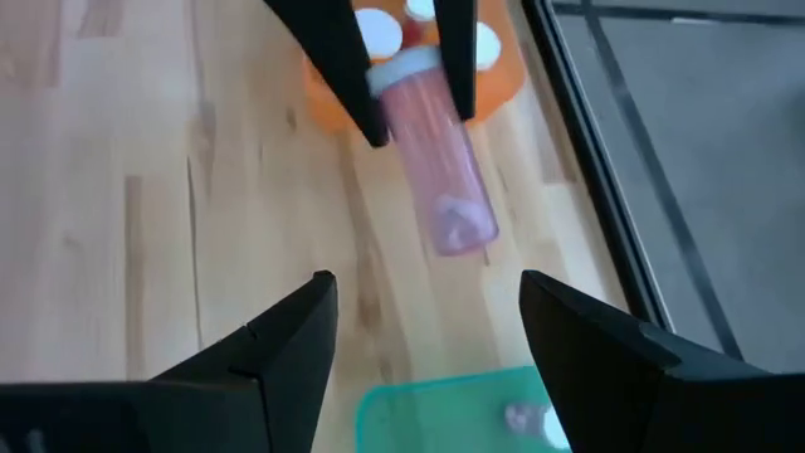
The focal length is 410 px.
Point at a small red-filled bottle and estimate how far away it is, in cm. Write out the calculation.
Pixel: (409, 87)
Opposite edges: (399, 53), (466, 250)
Size in pixels = √((466 - 399)² + (250 - 53)²) = 208 px
Actual size ≈ 6.1 cm
Distance from the camera = focal length × actual size / size in pixels = 410 × 6.1 / 208 = 12.0 cm
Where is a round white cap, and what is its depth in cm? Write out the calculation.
Pixel: (418, 58)
Opposite edges: (368, 83), (438, 49)
Size in pixels = √((438 - 368)² + (83 - 49)²) = 78 px
Actual size ≈ 2.2 cm
Distance from the camera = focal length × actual size / size in pixels = 410 × 2.2 / 78 = 11.6 cm
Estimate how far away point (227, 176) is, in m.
0.32
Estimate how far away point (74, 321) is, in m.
0.27
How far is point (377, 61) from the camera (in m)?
0.32
